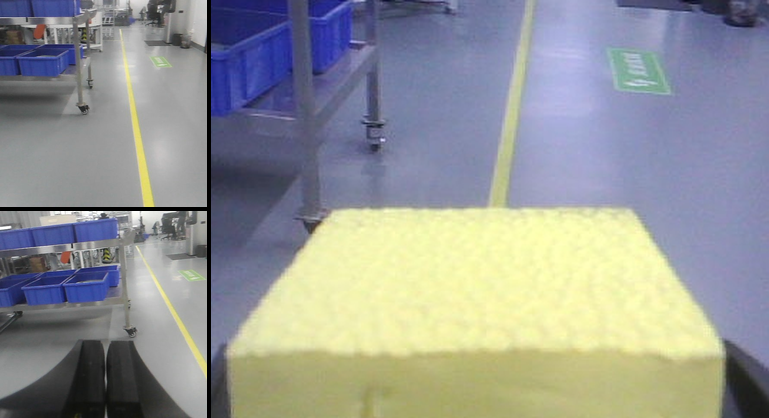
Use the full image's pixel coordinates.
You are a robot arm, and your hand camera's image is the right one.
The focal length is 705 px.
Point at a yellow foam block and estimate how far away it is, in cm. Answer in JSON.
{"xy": [475, 379], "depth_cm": 7.5}
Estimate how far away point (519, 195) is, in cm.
230.4
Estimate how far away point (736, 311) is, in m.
1.804
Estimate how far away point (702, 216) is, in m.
2.238
